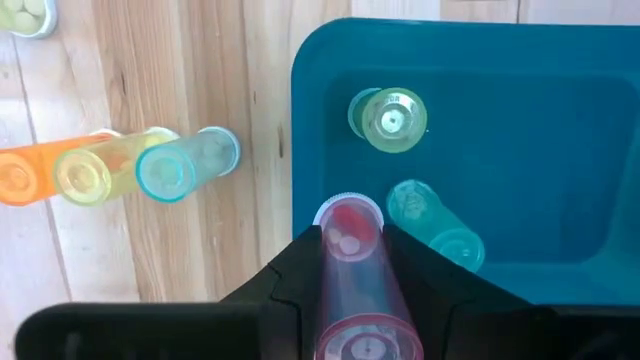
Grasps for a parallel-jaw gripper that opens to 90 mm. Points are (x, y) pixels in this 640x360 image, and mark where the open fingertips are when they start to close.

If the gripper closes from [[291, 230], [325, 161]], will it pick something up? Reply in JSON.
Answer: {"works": false, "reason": "finger_hits_object"}

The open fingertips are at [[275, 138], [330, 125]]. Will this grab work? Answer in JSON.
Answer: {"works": true}

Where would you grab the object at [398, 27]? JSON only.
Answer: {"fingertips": [[292, 38], [344, 91]]}

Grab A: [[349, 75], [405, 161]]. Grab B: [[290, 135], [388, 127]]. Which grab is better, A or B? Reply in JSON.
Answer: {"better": "A", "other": "finger_hits_object"}

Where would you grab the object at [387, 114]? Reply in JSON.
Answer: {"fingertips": [[364, 165], [397, 63]]}

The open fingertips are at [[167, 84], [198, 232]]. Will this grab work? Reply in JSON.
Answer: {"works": true}

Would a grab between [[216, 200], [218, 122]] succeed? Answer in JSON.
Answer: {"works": true}

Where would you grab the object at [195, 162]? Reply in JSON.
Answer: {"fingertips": [[188, 82], [205, 231]]}

